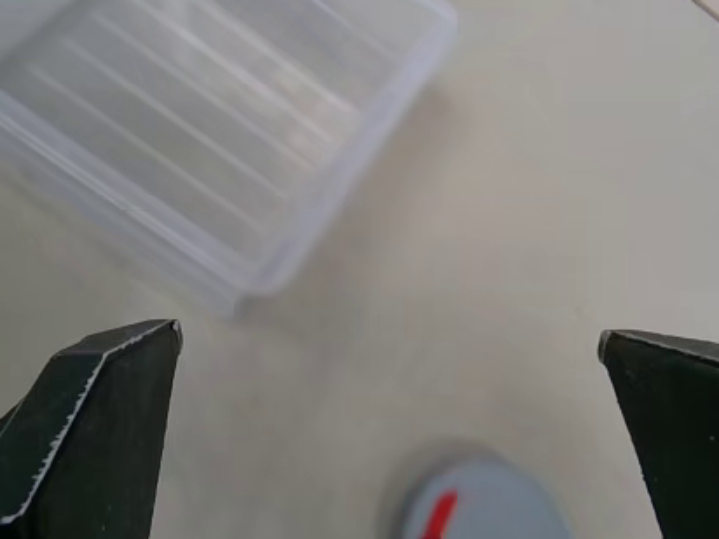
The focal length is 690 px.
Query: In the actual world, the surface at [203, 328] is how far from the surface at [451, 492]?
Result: Around 7.3 cm, point to point.
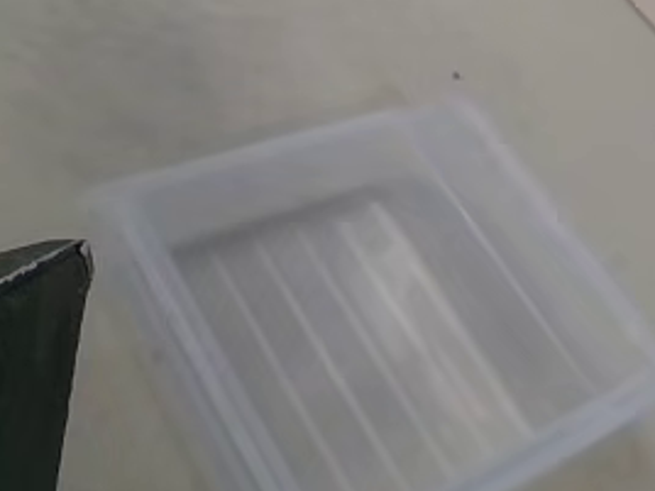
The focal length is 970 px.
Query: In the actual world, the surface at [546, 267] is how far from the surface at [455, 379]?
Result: Around 5.0 cm, point to point.
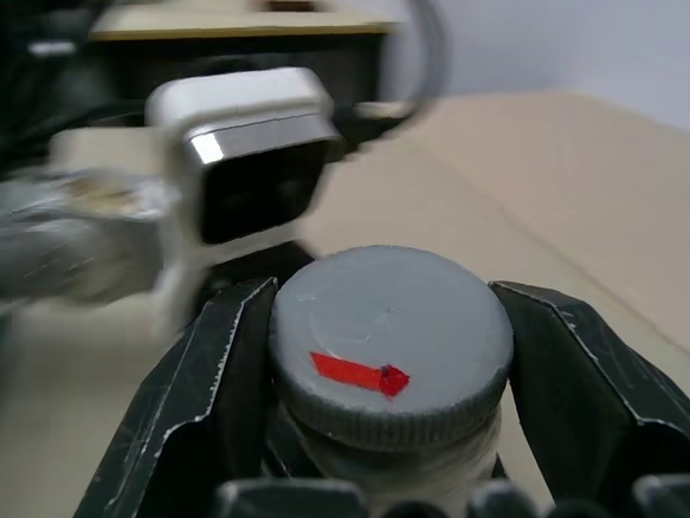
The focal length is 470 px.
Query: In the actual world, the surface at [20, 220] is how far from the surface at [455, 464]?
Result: Around 19.0 cm, point to point.
